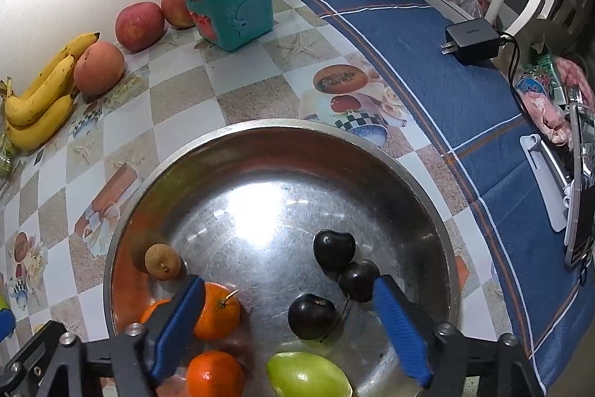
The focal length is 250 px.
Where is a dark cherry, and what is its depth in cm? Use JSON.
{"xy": [333, 248], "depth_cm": 14.6}
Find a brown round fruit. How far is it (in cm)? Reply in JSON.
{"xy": [161, 259], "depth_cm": 15.1}
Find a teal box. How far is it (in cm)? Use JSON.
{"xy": [237, 13], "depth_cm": 18.6}
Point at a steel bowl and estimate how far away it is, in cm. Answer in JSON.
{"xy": [241, 201], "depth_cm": 17.9}
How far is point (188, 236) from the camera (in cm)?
17.5
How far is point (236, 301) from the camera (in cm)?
14.7
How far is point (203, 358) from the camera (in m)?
0.127
